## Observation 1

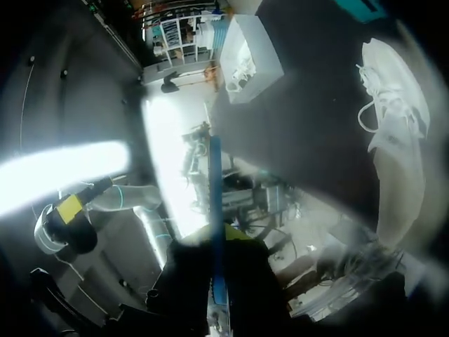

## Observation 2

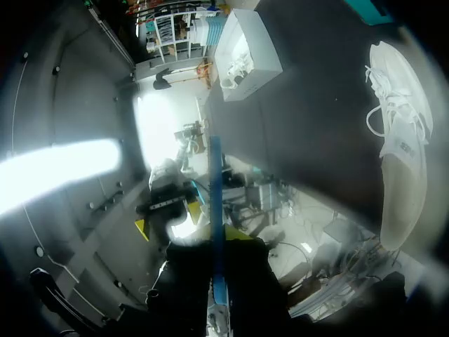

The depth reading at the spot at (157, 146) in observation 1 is 14 feet.
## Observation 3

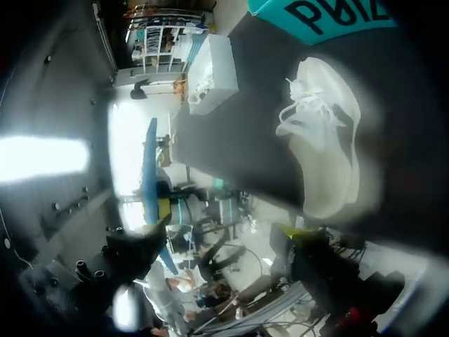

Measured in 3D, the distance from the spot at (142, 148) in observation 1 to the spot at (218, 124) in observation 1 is 11 feet.
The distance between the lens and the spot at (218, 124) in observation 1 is 6 feet.
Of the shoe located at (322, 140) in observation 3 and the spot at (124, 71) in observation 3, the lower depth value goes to the shoe located at (322, 140) in observation 3.
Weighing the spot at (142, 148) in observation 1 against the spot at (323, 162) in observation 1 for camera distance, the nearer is the spot at (323, 162) in observation 1.
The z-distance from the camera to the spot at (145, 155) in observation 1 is 14 feet.
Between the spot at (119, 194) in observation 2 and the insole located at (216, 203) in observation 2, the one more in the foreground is the insole located at (216, 203) in observation 2.
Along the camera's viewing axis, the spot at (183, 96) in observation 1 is 14 feet out.
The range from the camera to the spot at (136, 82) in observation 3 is 12 feet.
